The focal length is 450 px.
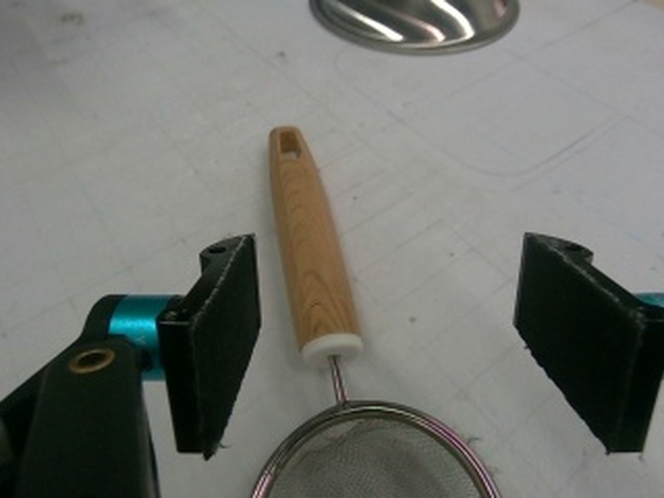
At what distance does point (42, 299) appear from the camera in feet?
0.582

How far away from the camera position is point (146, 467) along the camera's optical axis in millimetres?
48

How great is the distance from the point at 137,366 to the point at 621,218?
204 mm

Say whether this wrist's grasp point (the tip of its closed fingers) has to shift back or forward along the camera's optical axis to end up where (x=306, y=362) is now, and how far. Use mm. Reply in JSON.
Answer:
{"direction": "forward", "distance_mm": 34}

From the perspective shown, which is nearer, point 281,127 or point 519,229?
point 519,229

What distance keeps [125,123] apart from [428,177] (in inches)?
6.39

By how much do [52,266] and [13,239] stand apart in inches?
1.05

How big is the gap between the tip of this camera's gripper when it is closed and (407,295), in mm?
66

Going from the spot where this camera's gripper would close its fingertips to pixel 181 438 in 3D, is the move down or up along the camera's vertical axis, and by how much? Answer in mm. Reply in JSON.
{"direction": "down", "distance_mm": 22}

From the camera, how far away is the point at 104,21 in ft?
1.021

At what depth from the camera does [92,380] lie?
0.060 meters

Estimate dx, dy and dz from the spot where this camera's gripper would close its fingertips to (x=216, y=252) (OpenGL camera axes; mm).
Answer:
(-35, 6, 20)

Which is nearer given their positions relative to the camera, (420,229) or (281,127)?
(420,229)

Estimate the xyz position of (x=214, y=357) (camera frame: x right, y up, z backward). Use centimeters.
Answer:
(-1.9, -1.8, -7.4)

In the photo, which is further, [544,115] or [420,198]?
[544,115]

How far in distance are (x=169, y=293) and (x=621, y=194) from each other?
8.00 inches

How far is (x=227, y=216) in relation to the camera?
0.658 feet

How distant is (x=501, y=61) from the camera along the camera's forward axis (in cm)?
27.3

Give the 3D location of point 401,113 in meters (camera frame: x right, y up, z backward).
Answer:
(0.038, 0.074, -0.243)

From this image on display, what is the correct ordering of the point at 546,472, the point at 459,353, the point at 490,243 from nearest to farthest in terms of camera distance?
the point at 546,472, the point at 459,353, the point at 490,243

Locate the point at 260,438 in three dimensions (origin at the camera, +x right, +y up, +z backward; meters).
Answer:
(-0.023, -0.060, -0.143)

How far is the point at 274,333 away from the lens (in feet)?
0.544

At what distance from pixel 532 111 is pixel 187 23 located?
0.760 ft

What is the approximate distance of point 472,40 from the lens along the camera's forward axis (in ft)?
0.914

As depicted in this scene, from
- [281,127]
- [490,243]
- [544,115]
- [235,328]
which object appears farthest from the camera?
[544,115]

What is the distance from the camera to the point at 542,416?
0.145 metres

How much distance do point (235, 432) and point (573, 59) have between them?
0.925 ft
